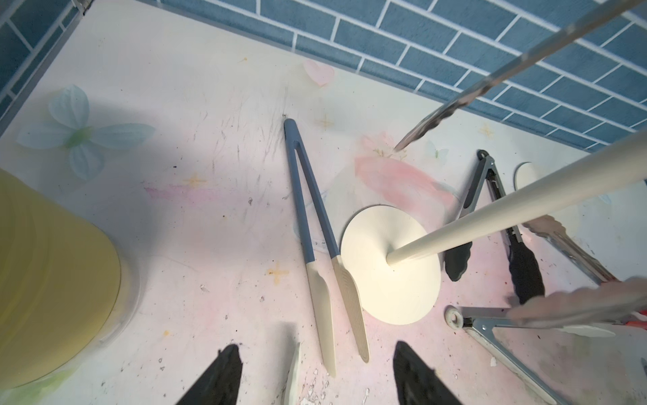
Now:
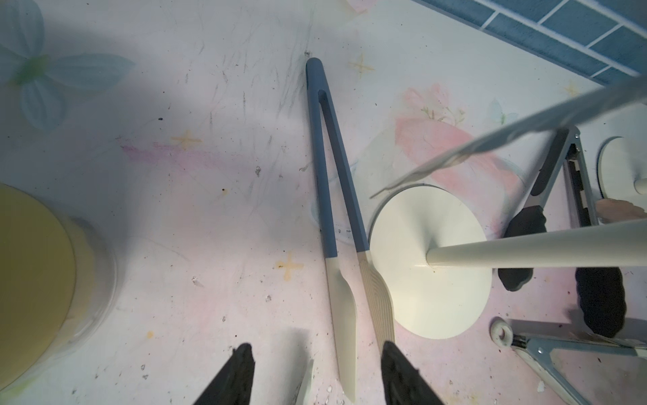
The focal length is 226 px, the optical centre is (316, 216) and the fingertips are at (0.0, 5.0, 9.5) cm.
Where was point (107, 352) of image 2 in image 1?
[131, 349]
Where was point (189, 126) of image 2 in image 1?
[197, 171]
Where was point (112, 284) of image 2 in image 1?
[137, 293]
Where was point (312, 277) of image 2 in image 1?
[296, 280]
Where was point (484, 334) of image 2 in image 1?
[440, 320]
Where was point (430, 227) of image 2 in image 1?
[387, 236]
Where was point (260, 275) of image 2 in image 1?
[254, 281]
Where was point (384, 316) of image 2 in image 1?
[354, 306]
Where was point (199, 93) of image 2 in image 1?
[204, 147]
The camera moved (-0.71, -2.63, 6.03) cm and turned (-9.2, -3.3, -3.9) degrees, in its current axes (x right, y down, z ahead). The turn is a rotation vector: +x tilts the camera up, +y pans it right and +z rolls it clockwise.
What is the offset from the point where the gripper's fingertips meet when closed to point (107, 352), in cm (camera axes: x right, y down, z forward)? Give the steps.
Same point in image 1: (131, 349)
Lens distortion: small
With the camera's turn undone = (131, 349) rotated by (9.2, 3.3, 3.9) degrees = (157, 289)
Shift in y = 289 − 352 = -63 px
Pixels from centre = 289 − 216 = 73 px
Depth = (focal length × move down − pixels from centre × move ahead) / shift = (226 × (-2.63) − 73 × 6.03) / (-63) = (-594.38 − 440.19) / (-63) = -1034.57 / (-63) = 16.4 cm
Right of the camera ≈ -15.2 cm
Down from the camera ≈ 9.2 cm
Offset = (right, down, depth) − fingertips = (-15.2, 9.2, 16.4) − (0.0, 5.0, 9.5) = (-15.2, 4.2, 6.9) cm
Between the fingers? no
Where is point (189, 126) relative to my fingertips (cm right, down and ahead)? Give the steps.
Same point in image 1: (197, 171)
Lens distortion: small
With the camera's turn undone = (197, 171) rotated by (9.2, 3.3, 3.9) degrees = (212, 126)
Shift in x = 212 − 189 = 23 px
Pixels from centre = 212 − 316 = -104 px
Depth = (focal length × move right − pixels from centre × move ahead) / shift = (226 × (-0.71) − (-104) × 6.03) / 23 = (-160.46 − (-627.12)) / 23 = 466.66 / 23 = 20.3 cm
Right of the camera ≈ -11.3 cm
Down from the camera ≈ -7.6 cm
Offset = (right, down, depth) − fingertips = (-11.3, -7.6, 20.3) − (0.0, 5.0, 9.5) = (-11.3, -12.6, 10.8) cm
Between the fingers? no
